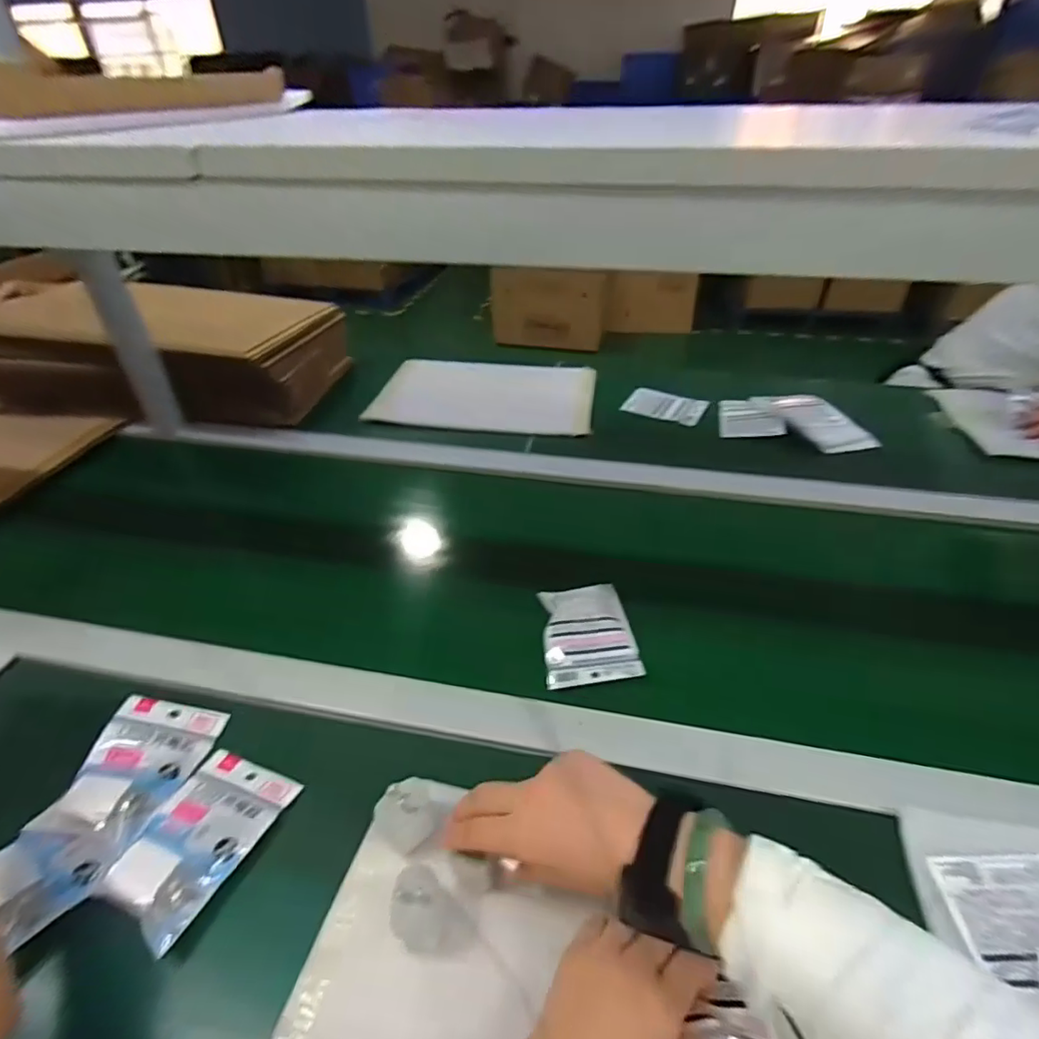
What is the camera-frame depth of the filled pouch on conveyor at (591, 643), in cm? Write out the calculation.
Opposite edges: (543, 661), (638, 648)
True size across the line of sight ≈ 10.8 cm
Size in pixels = √((638 − 543)² + (661 − 648)²) = 96 px
Focal length ≈ 550 px
Distance = focal length × true size ÷ size in pixels = 550 × 10.8 ÷ 96 = 61.9 cm
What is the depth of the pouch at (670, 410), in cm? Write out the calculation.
Opposite edges: (626, 399), (703, 416)
True size across the line of sight ≈ 15.2 cm
Size in pixels = √((703 − 626)² + (416 − 399)²) = 79 px
Distance = focal length × true size ÷ size in pixels = 550 × 15.2 ÷ 79 = 105.8 cm
